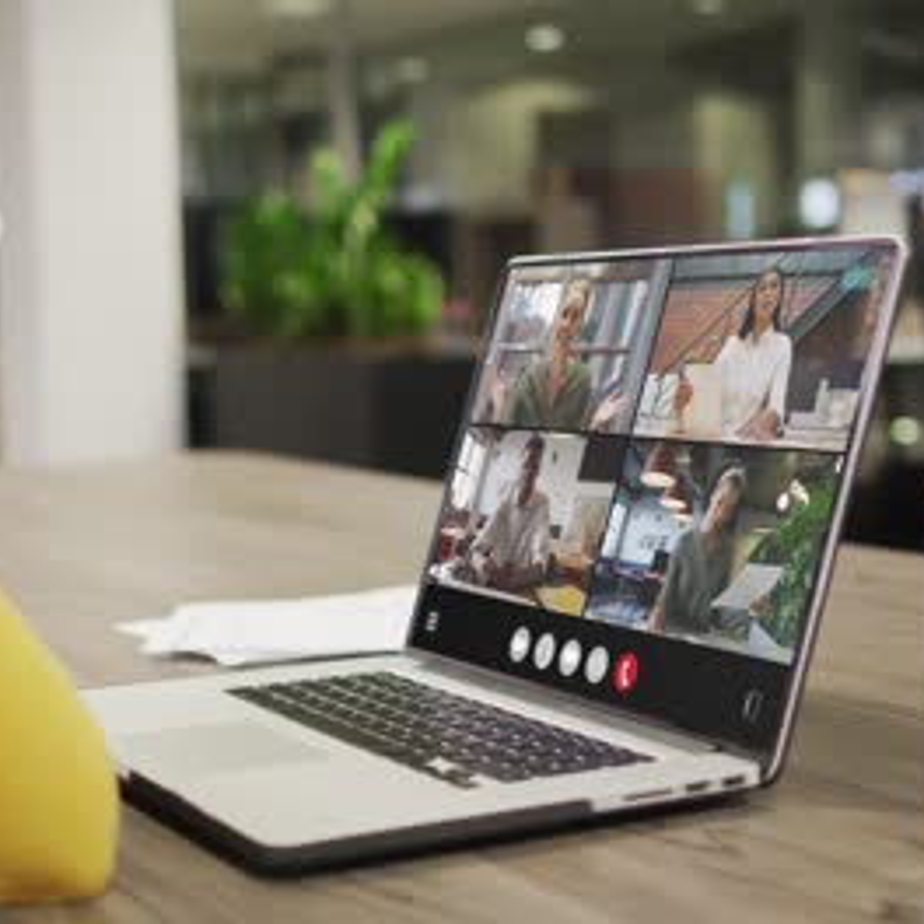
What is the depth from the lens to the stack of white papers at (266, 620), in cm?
124.6
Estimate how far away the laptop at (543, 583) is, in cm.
90.1
